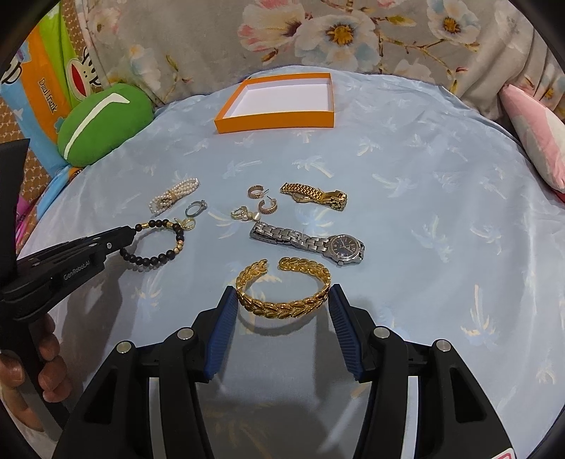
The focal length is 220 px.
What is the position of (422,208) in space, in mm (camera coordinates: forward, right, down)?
(181, 135, -28)

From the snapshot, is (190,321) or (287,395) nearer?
(287,395)

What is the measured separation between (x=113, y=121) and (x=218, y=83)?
0.342 meters

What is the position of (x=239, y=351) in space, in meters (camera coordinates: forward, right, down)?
(0.122, -0.028, 0.071)

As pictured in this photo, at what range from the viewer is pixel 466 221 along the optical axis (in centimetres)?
16.4

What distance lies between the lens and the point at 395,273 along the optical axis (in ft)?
0.473

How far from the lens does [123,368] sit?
0.164ft

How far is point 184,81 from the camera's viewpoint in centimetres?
48.8

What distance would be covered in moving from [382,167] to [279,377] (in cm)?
23.5

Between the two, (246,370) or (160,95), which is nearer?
(246,370)

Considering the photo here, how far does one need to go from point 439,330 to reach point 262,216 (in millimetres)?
172

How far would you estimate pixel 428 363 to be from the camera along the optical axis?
61 millimetres

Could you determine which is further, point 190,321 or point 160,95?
point 160,95

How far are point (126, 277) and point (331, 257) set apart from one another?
187 millimetres

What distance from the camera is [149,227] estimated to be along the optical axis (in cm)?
19.7

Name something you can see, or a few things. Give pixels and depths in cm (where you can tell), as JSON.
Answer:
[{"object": "gold watch", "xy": [314, 196], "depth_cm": 20.1}, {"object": "silver watch", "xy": [311, 244], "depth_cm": 16.7}, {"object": "silver ring", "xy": [196, 208]}, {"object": "gold leaf cuff bangle", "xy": [283, 307]}, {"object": "pearl bracelet", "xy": [173, 196]}]

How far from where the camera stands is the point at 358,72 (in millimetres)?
437

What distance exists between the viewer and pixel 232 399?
101mm
